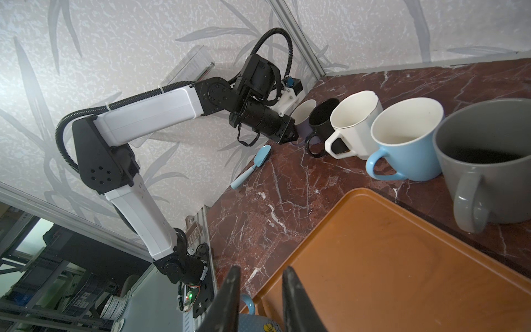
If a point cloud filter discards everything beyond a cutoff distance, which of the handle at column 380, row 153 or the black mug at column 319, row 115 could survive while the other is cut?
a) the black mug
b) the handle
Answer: b)
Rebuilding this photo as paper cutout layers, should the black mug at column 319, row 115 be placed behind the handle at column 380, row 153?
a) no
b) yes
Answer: b)
